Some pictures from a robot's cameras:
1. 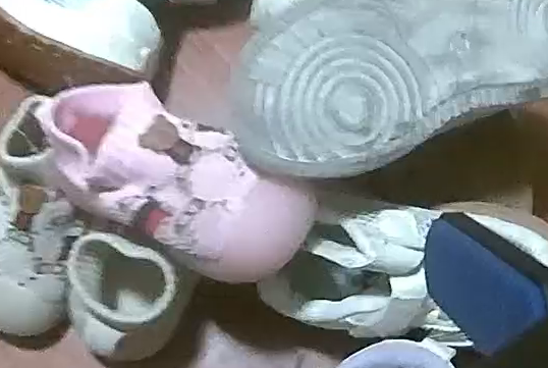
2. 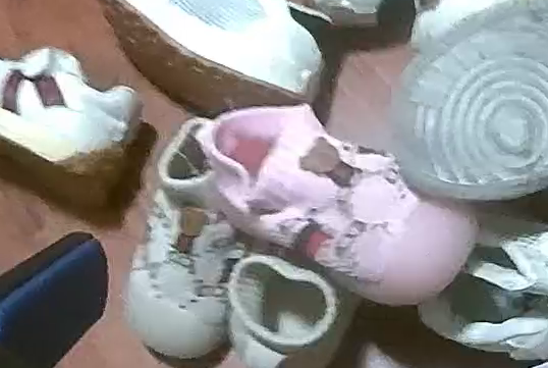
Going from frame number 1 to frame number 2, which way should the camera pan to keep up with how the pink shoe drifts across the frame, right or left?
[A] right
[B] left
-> [A] right
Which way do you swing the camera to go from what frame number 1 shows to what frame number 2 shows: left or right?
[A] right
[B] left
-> [B] left
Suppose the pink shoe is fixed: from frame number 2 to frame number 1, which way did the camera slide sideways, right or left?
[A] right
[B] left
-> [A] right
